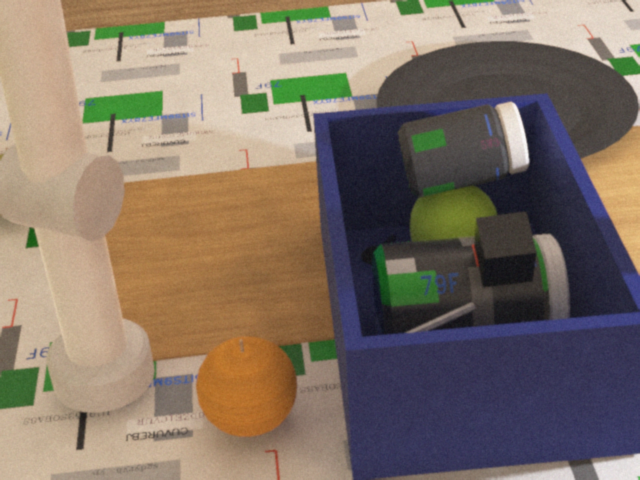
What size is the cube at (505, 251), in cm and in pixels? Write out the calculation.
Physical span ≈ 4.9 cm
Edge pixels: (501, 215), (509, 283)
Apparent span = √((509 - 501)² + (283 - 215)²) = 68 px
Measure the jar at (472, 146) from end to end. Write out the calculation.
Physical span ≈ 9.4 cm
Edge pixels: (404, 162), (523, 135)
Apparent span = √((523 - 404)² + (162 - 135)²) = 122 px
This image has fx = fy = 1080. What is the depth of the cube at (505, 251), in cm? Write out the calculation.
Distance = focal length × physical span / apparent span = 1080 × 4.9 / 68 = 77.8 cm
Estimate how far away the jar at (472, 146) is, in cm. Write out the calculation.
Distance = focal length × physical span / apparent span = 1080 × 9.4 / 122 = 83.2 cm
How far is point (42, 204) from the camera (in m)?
0.707
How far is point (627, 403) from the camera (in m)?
0.720
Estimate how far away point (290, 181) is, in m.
1.053
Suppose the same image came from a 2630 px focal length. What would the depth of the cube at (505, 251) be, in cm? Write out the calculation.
Distance = focal length × physical span / apparent span = 2630 × 4.9 / 68 = 189.5 cm
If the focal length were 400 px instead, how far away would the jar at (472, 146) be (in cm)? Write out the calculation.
Distance = focal length × physical span / apparent span = 400 × 9.4 / 122 = 30.8 cm
